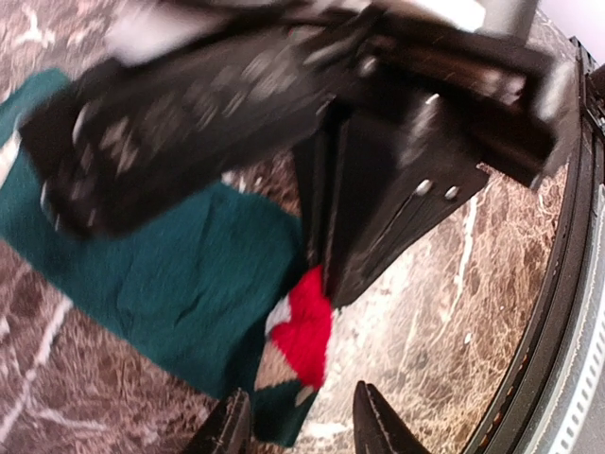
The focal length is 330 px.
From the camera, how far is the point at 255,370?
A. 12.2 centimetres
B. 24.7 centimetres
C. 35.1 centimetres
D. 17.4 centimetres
A.
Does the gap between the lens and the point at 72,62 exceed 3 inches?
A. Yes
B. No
A.
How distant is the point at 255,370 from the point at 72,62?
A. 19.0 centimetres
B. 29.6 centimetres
A.
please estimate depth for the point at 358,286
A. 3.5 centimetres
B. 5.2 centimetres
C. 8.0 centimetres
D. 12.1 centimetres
D.
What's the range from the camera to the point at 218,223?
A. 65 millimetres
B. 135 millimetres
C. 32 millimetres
B.
